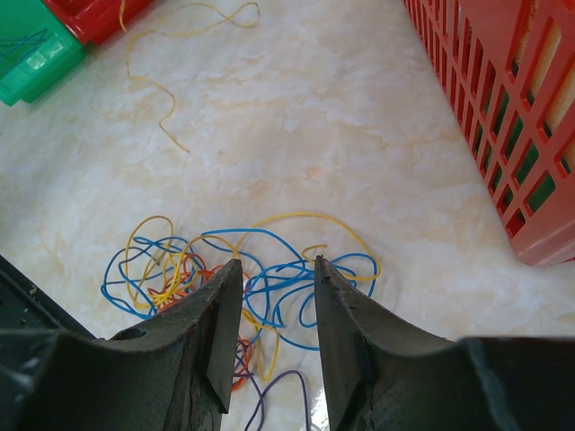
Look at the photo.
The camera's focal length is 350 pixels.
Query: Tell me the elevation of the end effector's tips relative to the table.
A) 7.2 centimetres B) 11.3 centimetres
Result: B
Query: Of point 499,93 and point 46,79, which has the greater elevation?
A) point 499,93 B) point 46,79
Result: A
